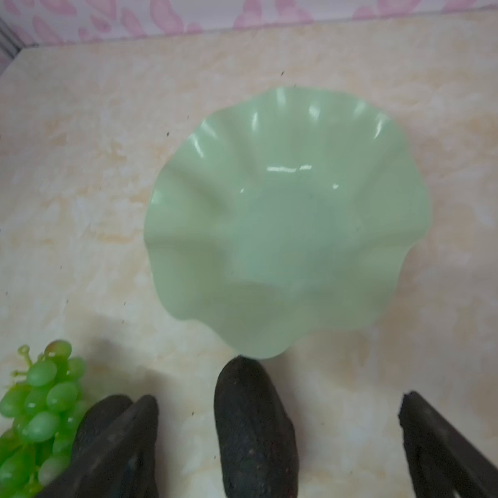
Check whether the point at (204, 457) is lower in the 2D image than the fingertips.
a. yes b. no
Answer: a
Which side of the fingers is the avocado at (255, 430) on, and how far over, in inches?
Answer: 0.5 inches left
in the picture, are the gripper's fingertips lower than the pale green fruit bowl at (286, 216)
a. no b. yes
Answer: b
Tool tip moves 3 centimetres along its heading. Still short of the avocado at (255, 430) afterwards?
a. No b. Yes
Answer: b
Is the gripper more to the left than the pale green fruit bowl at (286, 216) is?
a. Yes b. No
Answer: a
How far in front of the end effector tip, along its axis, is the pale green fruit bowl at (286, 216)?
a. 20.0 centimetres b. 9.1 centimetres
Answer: a
